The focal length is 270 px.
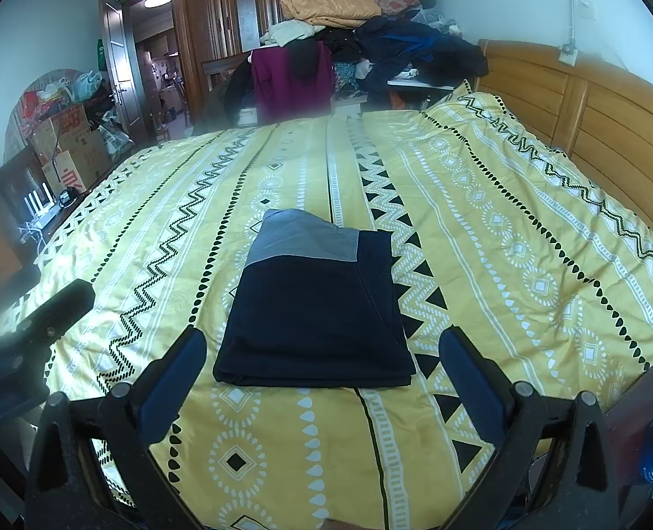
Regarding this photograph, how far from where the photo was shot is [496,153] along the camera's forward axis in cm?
66.4

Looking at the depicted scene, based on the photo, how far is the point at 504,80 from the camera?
832 mm

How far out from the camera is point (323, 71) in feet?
4.197

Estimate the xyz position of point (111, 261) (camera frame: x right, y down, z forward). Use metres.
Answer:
(-0.535, -0.003, 0.525)

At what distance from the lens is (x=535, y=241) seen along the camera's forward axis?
0.454 meters

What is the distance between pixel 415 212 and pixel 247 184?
464 millimetres

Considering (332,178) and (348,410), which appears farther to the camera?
(332,178)

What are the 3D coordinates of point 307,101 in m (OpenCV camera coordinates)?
(-0.104, -0.944, 1.372)

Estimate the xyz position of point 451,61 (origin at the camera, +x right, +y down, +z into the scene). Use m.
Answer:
(0.660, -1.049, 1.017)

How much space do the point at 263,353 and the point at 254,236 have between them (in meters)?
0.311

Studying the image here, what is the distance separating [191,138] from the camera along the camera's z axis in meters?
1.173

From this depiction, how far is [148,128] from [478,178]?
3.101 meters

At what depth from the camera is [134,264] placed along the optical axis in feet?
1.685

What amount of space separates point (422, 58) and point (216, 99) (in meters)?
1.344

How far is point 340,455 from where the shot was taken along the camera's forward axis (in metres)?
0.257

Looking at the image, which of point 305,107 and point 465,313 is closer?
point 465,313

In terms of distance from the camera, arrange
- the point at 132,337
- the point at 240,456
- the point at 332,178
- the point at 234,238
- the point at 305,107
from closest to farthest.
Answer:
1. the point at 240,456
2. the point at 132,337
3. the point at 234,238
4. the point at 332,178
5. the point at 305,107

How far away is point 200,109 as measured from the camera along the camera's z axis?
5.699ft

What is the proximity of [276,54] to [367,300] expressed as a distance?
58.55 inches

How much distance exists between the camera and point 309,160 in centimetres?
81.7

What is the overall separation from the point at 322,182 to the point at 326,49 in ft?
3.631

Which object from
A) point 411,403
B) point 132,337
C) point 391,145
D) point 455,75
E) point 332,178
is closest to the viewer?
point 411,403

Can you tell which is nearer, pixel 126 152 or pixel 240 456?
pixel 240 456
